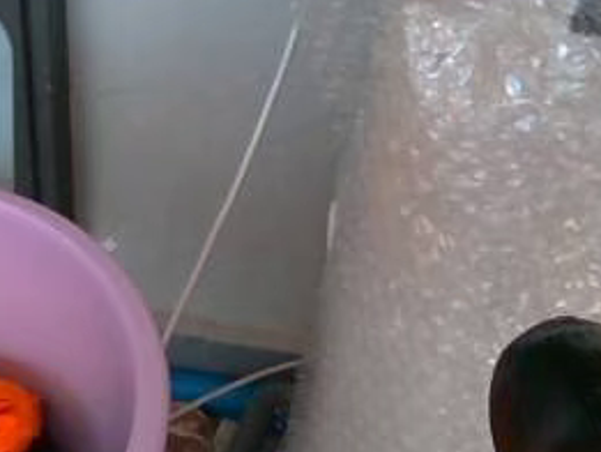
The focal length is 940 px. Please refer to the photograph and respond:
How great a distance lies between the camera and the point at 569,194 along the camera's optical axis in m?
0.34

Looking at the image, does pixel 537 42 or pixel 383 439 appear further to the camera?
pixel 383 439

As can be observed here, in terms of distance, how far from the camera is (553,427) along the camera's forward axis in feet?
0.31

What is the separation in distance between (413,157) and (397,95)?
2.3cm

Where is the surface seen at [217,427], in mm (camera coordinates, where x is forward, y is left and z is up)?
(1074, 97, -235)

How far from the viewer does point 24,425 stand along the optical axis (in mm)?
410

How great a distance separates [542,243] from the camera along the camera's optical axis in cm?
34.7

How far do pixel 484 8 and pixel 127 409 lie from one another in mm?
198

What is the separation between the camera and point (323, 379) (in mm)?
400

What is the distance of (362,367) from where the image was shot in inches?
15.16

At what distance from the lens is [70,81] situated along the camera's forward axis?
95.3 centimetres

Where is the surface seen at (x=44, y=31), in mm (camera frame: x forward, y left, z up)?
(912, 251, 190)

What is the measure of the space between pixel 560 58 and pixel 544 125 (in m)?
0.02

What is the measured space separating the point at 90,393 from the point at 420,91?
205mm

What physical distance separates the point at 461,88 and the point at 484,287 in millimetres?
74

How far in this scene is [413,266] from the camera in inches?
14.22

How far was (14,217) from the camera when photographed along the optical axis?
1.463 feet

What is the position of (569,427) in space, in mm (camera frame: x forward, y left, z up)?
(90, -25, -19)

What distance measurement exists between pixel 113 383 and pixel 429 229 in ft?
0.49
